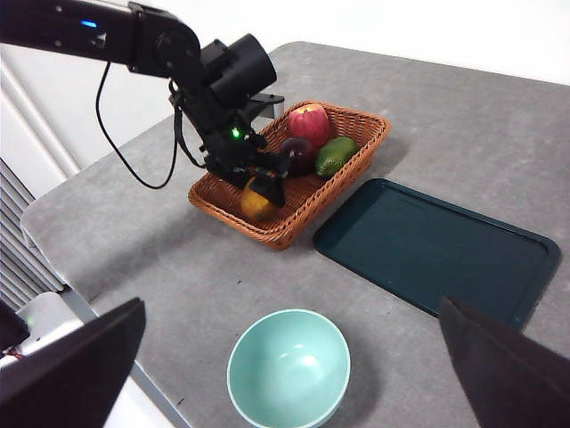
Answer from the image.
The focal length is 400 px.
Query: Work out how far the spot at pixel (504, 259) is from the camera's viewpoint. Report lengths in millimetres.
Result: That's 478 mm.
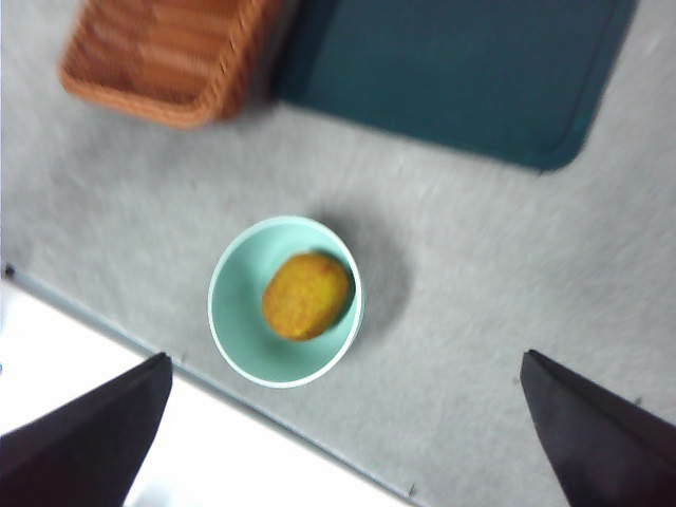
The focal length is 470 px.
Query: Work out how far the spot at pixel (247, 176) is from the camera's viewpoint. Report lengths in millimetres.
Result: That's 428 mm.
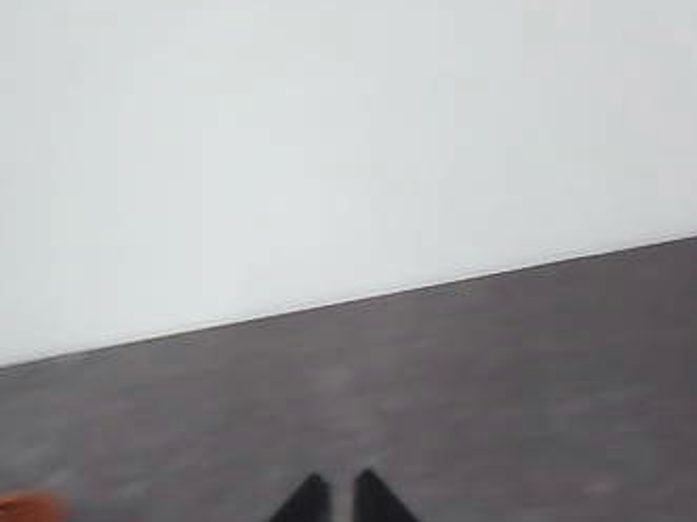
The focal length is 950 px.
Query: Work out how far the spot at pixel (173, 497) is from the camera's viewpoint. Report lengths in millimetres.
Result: That's 657 mm.
